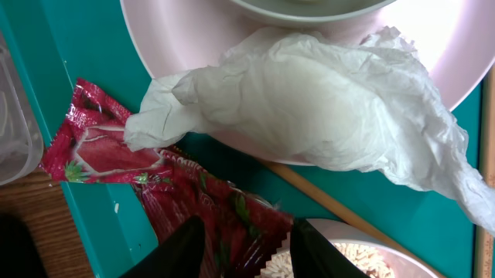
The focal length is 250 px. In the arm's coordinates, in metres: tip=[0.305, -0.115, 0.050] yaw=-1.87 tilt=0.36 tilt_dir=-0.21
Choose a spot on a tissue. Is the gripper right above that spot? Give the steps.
Tissue: pixel (336, 104)
Where the gripper would land: (249, 187)
Gap right in the picture ~ 0.033 m
Gap up in the picture ~ 0.047 m
Picture right, in the arm's axes = (cos(yaw), sin(yaw)) = (cos(-1.87), sin(-1.87)) = (-0.295, -0.956)
Picture up, in the arm's axes = (-sin(yaw), cos(yaw)) = (0.956, -0.295)
Move = gap right * picture right + gap up * picture up = 0.033 * (-0.295, -0.956) + 0.047 * (0.956, -0.295) = (0.035, -0.045) m
New position = tip + move = (0.305, -0.115) + (0.035, -0.045) = (0.340, -0.160) m
Length of the move = sqrt(0.035**2 + (-0.045)**2) = 0.057 m
Lined up (within 0.02 m)? 0.057 >= 0.02, so no
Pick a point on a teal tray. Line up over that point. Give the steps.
Teal tray: pixel (67, 38)
Where the gripper would land: (249, 187)
Gap right in the picture ~ -0.105 m
Gap up in the picture ~ 0.086 m
Picture right, in the arm's axes = (cos(yaw), sin(yaw)) = (cos(-1.87), sin(-1.87)) = (-0.295, -0.956)
Picture up, in the arm's axes = (-sin(yaw), cos(yaw)) = (0.956, -0.295)
Move = gap right * picture right + gap up * picture up = -0.105 * (-0.295, -0.956) + 0.086 * (0.956, -0.295) = (0.113, 0.075) m
New position = tip + move = (0.305, -0.115) + (0.113, 0.075) = (0.418, -0.040) m
Length of the move = sqrt(0.113**2 + 0.075**2) = 0.136 m
Lined up already (within 0.02 m)? 0.136 >= 0.02, so no
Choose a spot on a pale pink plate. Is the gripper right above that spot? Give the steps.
Pale pink plate: pixel (184, 31)
Where the gripper would land: (249, 187)
Gap right in the picture ~ -0.035 m
Gap up in the picture ~ 0.087 m
Picture right, in the arm's axes = (cos(yaw), sin(yaw)) = (cos(-1.87), sin(-1.87)) = (-0.295, -0.956)
Picture up, in the arm's axes = (-sin(yaw), cos(yaw)) = (0.956, -0.295)
Move = gap right * picture right + gap up * picture up = -0.035 * (-0.295, -0.956) + 0.087 * (0.956, -0.295) = (0.093, 0.008) m
New position = tip + move = (0.305, -0.115) + (0.093, 0.008) = (0.398, -0.107) m
Length of the move = sqrt(0.093**2 + 0.008**2) = 0.093 m
Lined up (within 0.02 m)? 0.093 >= 0.02, so no
